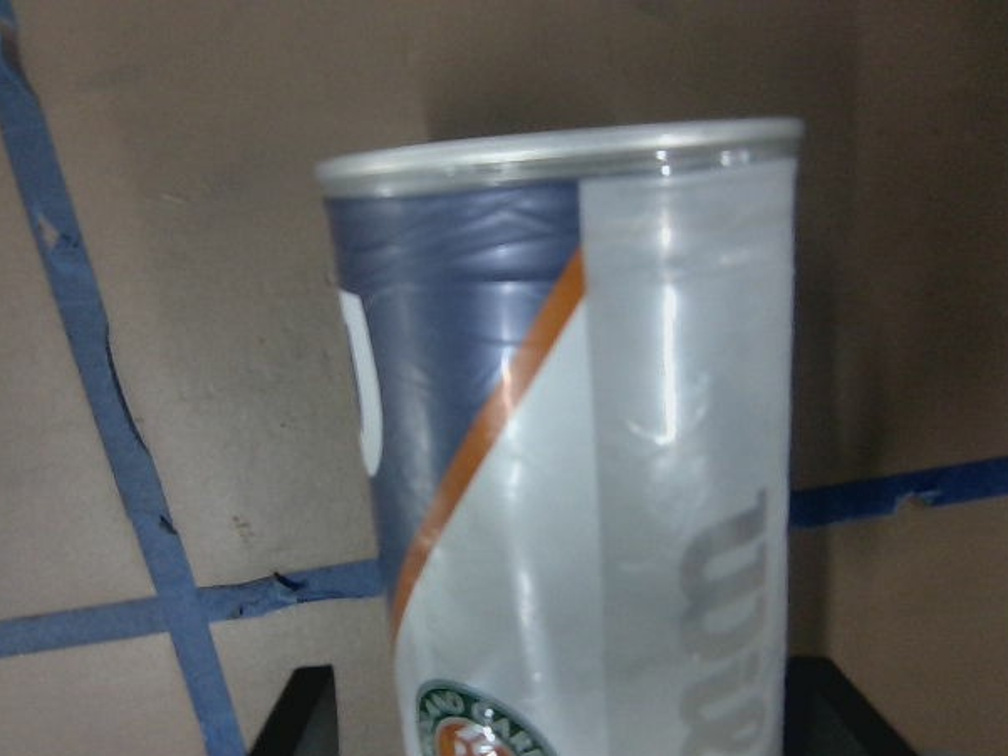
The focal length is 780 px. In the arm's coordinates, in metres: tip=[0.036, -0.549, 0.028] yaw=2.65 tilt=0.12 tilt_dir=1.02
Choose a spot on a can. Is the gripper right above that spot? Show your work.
Can: at (567, 300)
Spot straight below the gripper: (548, 611)
Offset right in the picture ≈ -0.001 m
Offset up in the picture ≈ 0.082 m
Picture right, in the arm's axes = (cos(yaw), sin(yaw)) = (cos(2.65), sin(2.65)) = (-0.882, 0.472)
Picture up, in the arm's axes = (-sin(yaw), cos(yaw)) = (-0.472, -0.882)
Move = offset right · picture right + offset up · picture up = -0.001 · (-0.882, 0.472) + 0.082 · (-0.472, -0.882) = (-0.038, -0.073) m
Goal = tip + move = (0.036, -0.549) + (-0.038, -0.073) = (-0.002, -0.622) m
Length of the move = √((-0.038)² + (-0.073)²) = 0.082 m
Lined up (within 0.02 m)? 0.082 ≥ 0.02, so no
